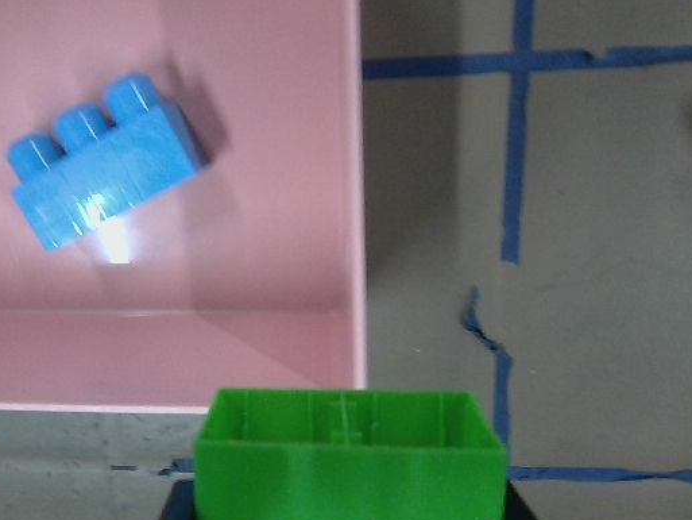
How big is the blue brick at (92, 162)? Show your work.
True span ~ 9.7 cm
Endpoints: (17, 204), (181, 113)
Span in the image = sqrt((181 - 17)**2 + (204 - 113)**2) = 188 px
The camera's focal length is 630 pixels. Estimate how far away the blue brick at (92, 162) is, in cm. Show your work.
Depth = focal length * true span / span in the image = 630 * 9.7 / 188 = 32.5 cm
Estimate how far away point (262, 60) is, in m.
0.326
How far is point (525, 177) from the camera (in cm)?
33.2
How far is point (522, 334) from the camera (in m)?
0.358
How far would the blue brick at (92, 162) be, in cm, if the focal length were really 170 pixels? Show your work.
Depth = focal length * true span / span in the image = 170 * 9.7 / 188 = 8.8 cm
